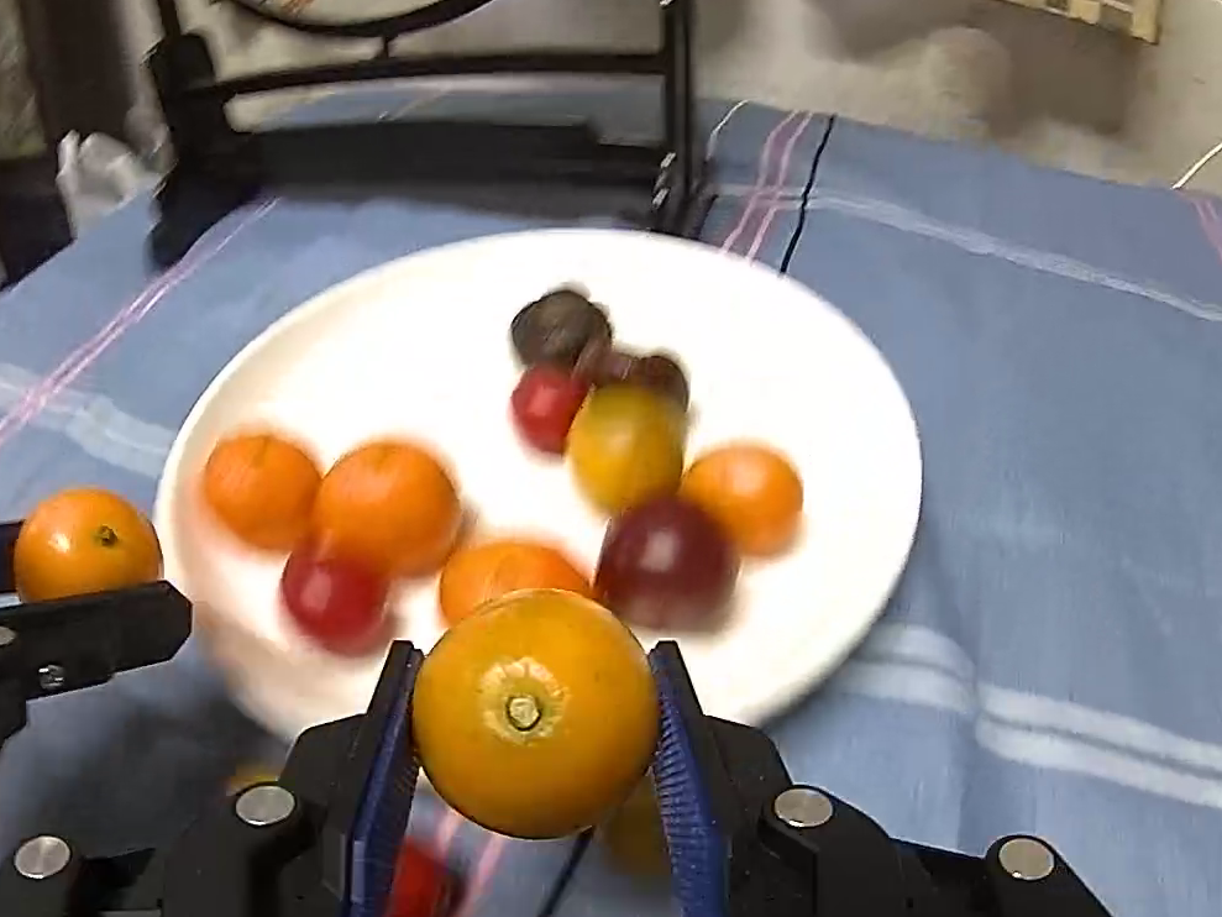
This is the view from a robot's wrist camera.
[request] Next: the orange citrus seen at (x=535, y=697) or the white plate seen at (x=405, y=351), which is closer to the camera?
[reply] the orange citrus
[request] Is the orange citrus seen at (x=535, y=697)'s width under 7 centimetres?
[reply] yes
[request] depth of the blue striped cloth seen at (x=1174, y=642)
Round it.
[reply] 19 centimetres
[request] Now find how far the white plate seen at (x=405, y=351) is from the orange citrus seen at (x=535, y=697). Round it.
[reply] 25 centimetres
